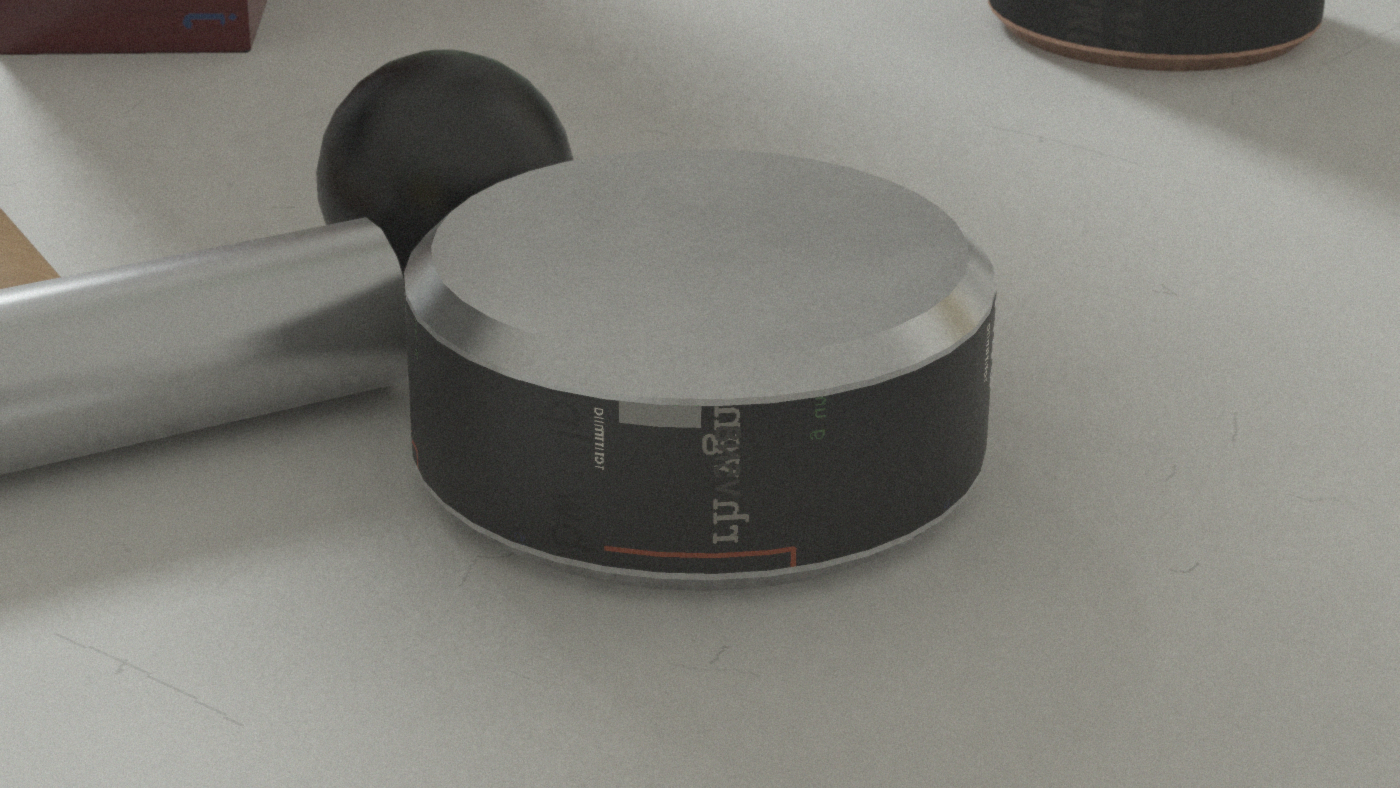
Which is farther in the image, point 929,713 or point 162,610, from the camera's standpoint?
point 162,610

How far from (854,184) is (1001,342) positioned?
48 mm

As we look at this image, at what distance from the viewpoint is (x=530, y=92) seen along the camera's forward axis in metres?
0.418

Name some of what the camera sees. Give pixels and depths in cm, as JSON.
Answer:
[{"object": "can", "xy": [699, 366], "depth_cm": 33.2}]

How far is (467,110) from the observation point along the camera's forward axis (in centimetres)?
40.8

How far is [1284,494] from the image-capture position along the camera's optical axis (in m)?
0.374

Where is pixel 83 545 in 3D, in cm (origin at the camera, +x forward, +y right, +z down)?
(35.8, -8.6, 2.1)

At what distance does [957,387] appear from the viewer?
0.351 m

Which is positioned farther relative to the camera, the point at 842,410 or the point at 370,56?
the point at 370,56

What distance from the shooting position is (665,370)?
1.090ft

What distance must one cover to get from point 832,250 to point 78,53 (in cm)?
24.4

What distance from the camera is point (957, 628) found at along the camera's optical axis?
0.340 m

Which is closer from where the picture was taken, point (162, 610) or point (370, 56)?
point (162, 610)

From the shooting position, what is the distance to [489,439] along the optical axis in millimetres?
345

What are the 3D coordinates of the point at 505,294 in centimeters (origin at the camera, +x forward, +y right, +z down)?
(35.0, -2.7, -1.4)

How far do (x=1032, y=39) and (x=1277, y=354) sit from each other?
0.156 meters

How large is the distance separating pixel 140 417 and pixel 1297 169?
23.5 cm

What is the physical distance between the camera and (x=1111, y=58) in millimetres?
544
